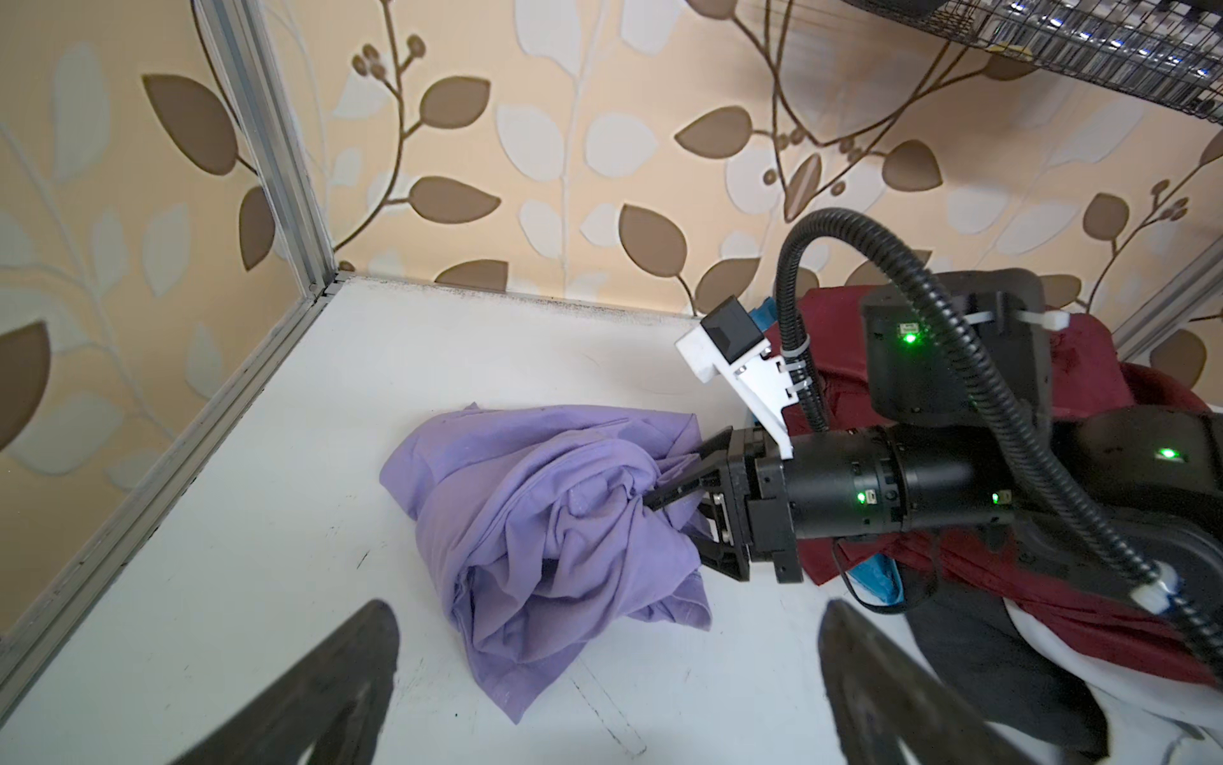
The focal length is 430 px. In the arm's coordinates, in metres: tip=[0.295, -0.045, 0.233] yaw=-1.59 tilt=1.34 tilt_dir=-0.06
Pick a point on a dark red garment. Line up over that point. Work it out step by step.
Dark red garment: at (1102, 628)
Where the gripper would land: below the image
Offset right in the image ~ 0.352 m
Offset up in the image ~ 0.074 m
Image right, in the arm's axes = (cos(yaw), sin(yaw)) = (cos(-1.59), sin(-1.59)) = (-0.019, -1.000)
Image up, in the arm's axes = (-sin(yaw), cos(yaw)) = (1.000, -0.019)
Move = offset right * image right + offset up * image up = 0.352 * (-0.019, -1.000) + 0.074 * (1.000, -0.019) = (0.067, -0.353) m
New position = tip + move = (0.295, -0.045) + (0.067, -0.353) = (0.362, -0.398) m
Distance to move = sqrt(0.067**2 + (-0.353)**2) = 0.359 m
Lined up before moving (within 0.02 m)? 0.359 >= 0.02, so no
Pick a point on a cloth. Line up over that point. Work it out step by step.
Cloth: at (545, 548)
Where the gripper would land: below the image
Offset right in the image ~ -0.013 m
Offset up in the image ~ 0.095 m
Image right, in the arm's axes = (cos(yaw), sin(yaw)) = (cos(-1.59), sin(-1.59)) = (-0.019, -1.000)
Image up, in the arm's axes = (-sin(yaw), cos(yaw)) = (1.000, -0.019)
Move = offset right * image right + offset up * image up = -0.013 * (-0.019, -1.000) + 0.095 * (1.000, -0.019) = (0.095, 0.011) m
New position = tip + move = (0.295, -0.045) + (0.095, 0.011) = (0.390, -0.034) m
Distance to move = sqrt(0.095**2 + 0.011**2) = 0.096 m
Lined up before moving (within 0.02 m)? 0.096 >= 0.02, so no
